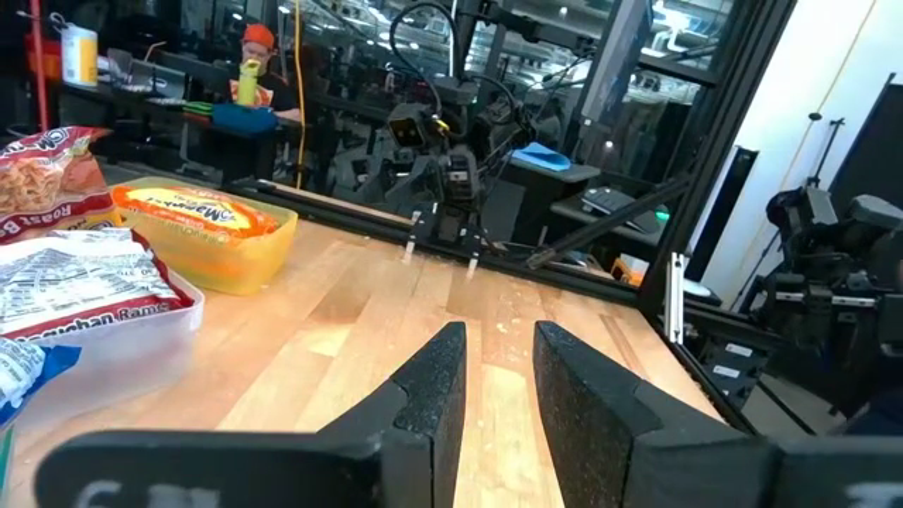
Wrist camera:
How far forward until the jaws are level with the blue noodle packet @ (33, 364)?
It's 80mm.
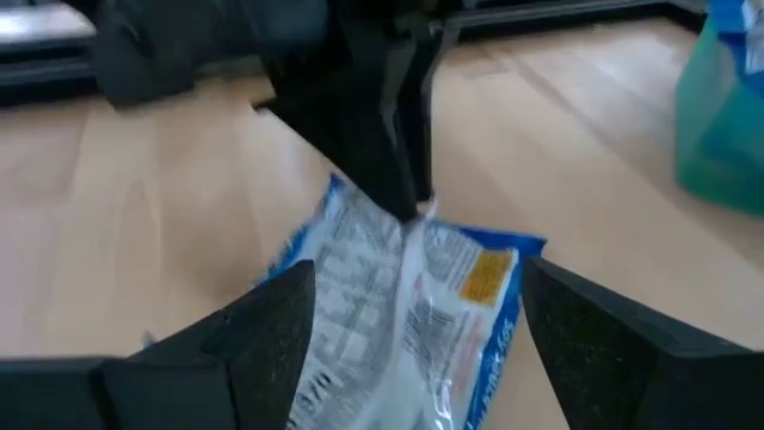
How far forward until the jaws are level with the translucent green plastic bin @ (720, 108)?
It's 120mm.
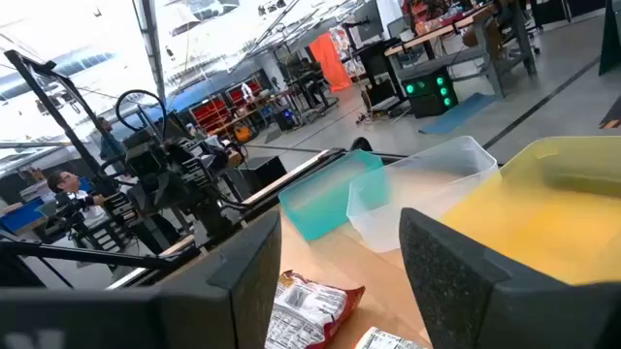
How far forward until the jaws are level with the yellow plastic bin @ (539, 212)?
It's 212mm.
